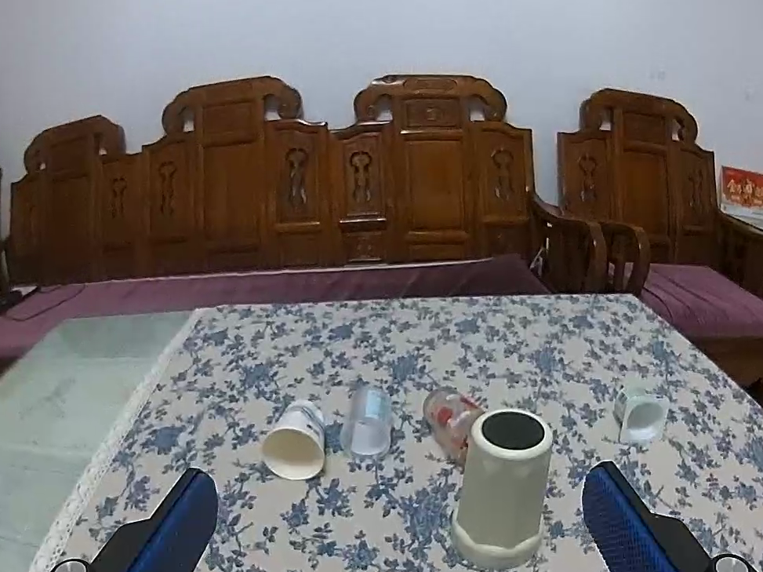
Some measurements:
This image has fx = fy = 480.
(1) Teleop here, how wide is the white paper cup at <295, 442> so I can set the jaws?
(A) 36 millimetres
(B) 67 millimetres
Solution: B
(2) Tell me the distance between the camera and the small white cup at <639, 411>.
(A) 556 millimetres
(B) 2521 millimetres
(C) 921 millimetres
(D) 1523 millimetres
Solution: A
(3) Measure the small white cup at <639, 411> to the white paper cup at <295, 442>, straight line.
(A) 669 millimetres
(B) 422 millimetres
Solution: B
